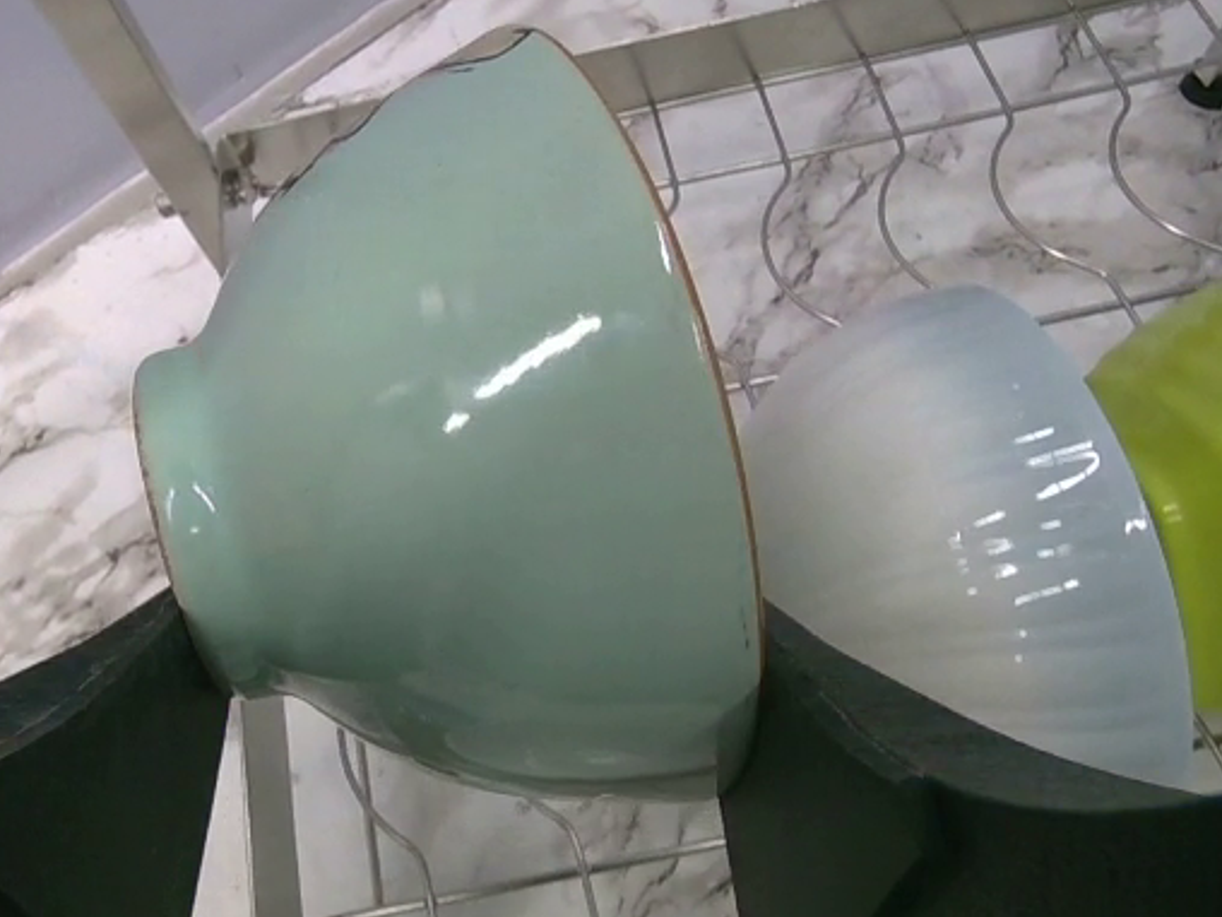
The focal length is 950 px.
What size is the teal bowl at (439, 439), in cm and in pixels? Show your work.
True span ≈ 8.5 cm
Edge pixels: (356, 132), (526, 792)
Span in the image = √((526 - 356)² + (792 - 132)²) = 682 px
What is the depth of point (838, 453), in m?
0.17
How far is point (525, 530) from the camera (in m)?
0.10
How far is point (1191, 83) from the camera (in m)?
0.37
